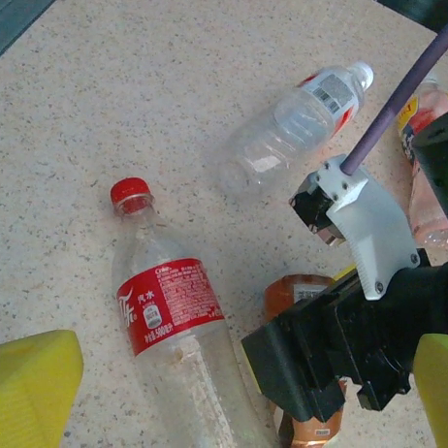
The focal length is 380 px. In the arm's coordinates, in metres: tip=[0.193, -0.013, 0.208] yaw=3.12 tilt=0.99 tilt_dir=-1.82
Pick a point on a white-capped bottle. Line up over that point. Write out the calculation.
White-capped bottle: at (329, 89)
Where the gripper would land: (160, 385)
Offset right in the picture ≈ 0.126 m
Offset up in the picture ≈ 0.258 m
Picture right, in the arm's axes = (cos(yaw), sin(yaw)) = (cos(3.12), sin(3.12)) = (-1.000, 0.022)
Picture up, in the arm's axes = (-sin(yaw), cos(yaw)) = (-0.022, -1.000)
Move = offset right × picture right + offset up × picture up = 0.126 × (-1.000, 0.022) + 0.258 × (-0.022, -1.000) = (-0.132, -0.255) m
Goal = tip + move = (0.193, -0.013) + (-0.132, -0.255) = (0.061, -0.268) m
Distance to move = √((-0.132)² + (-0.255)²) = 0.287 m
Lined up before the move (within 0.02 m)? 0.287 ≥ 0.02, so no
